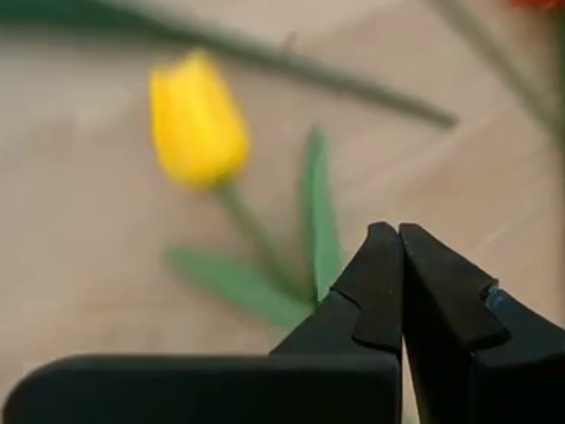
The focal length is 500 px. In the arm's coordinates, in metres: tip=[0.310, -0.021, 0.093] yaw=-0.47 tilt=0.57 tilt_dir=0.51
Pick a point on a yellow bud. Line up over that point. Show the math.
Yellow bud: pixel (195, 119)
Where the gripper would land: (288, 238)
Gap right in the image ≈ -0.039 m
Gap up in the image ≈ 0.042 m
Image right, in the arm's axes = (cos(yaw), sin(yaw)) = (cos(-0.47), sin(-0.47)) = (0.892, -0.453)
Image up, in the arm's axes = (-sin(yaw), cos(yaw)) = (0.453, 0.892)
Move = gap right × image right + gap up × image up = -0.039 × (0.892, -0.453) + 0.042 × (0.453, 0.892) = (-0.016, 0.055) m
New position = tip + move = (0.310, -0.021) + (-0.016, 0.055) = (0.294, 0.034) m
Length of the move = √((-0.016)² + 0.055²) = 0.057 m
Already lined up (within 0.02 m)? 0.057 ≥ 0.02, so no
